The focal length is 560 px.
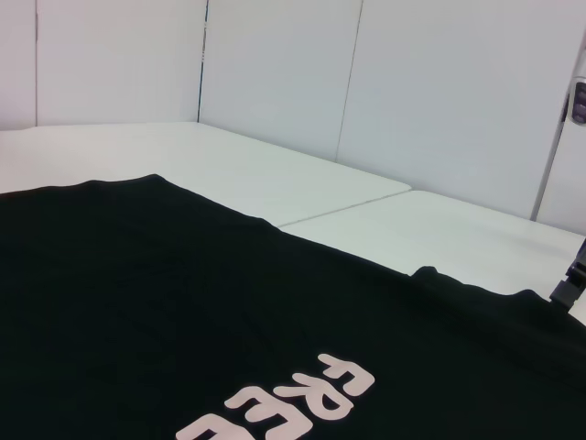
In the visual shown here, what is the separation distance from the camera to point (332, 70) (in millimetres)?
1068

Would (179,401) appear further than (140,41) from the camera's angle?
No

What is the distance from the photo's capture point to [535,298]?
1.839 ft

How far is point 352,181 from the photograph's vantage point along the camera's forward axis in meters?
0.978

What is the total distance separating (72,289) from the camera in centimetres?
46.7

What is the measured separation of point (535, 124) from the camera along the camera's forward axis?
2.895ft

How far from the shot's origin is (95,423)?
0.322m

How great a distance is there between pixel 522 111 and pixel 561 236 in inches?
8.16

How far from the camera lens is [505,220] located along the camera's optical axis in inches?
34.62

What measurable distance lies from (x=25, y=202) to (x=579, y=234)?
30.69 inches

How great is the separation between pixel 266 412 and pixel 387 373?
107 millimetres

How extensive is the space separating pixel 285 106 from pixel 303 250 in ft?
1.959

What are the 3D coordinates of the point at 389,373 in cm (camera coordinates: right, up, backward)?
(7.6, -11.1, -41.3)

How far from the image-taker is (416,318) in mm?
497

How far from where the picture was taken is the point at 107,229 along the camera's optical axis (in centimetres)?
59.7

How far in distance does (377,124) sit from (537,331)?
1.997 ft

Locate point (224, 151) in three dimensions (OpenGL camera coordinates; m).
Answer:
(-0.116, 0.135, -1.048)

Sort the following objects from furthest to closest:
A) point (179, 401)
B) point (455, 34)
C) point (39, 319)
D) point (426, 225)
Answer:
point (455, 34)
point (426, 225)
point (39, 319)
point (179, 401)

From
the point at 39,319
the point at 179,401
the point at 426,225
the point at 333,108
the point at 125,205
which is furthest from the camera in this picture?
the point at 333,108

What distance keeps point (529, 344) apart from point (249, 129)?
0.848 m

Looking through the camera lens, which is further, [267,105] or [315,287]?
[267,105]

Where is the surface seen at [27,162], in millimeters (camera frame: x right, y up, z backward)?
(-367, 86, -797)
